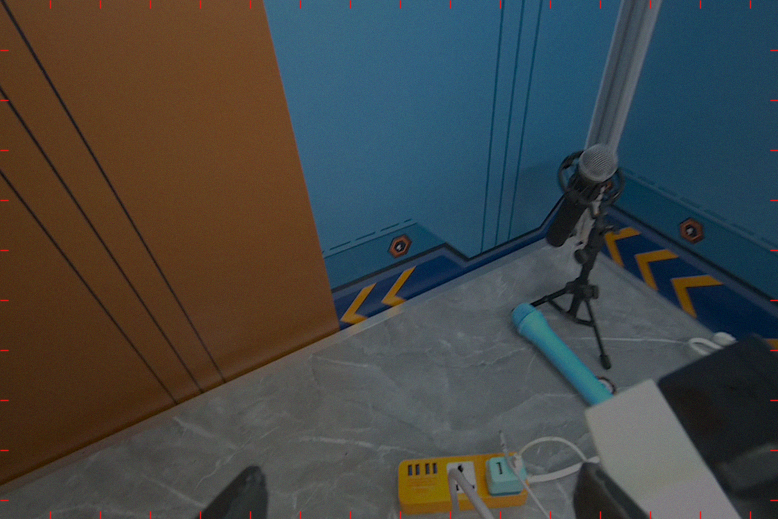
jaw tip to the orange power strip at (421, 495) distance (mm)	424
